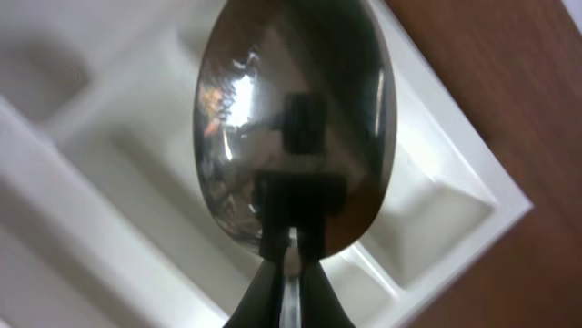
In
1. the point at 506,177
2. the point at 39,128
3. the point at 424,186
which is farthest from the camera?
the point at 424,186

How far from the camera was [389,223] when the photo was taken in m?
0.257

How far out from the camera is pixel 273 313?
0.060m

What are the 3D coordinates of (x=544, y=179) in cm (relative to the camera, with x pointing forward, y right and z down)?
(27.2, 23.9, 1.6)

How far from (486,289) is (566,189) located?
120mm

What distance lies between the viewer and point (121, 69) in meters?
0.221

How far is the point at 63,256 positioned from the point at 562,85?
451mm

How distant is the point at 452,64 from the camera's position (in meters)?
0.251

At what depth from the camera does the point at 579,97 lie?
268 millimetres

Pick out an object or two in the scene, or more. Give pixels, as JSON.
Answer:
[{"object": "large metal spoon", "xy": [296, 118]}]

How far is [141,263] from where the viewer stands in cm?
23.9

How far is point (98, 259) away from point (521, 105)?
385 mm

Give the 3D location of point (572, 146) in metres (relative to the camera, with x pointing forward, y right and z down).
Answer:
(0.272, 0.264, -0.015)

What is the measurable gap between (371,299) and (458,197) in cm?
10.9

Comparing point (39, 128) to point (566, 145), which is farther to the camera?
point (566, 145)

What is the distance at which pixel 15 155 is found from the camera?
224 mm

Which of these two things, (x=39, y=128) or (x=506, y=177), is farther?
(x=506, y=177)

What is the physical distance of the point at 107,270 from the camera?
23.6 centimetres
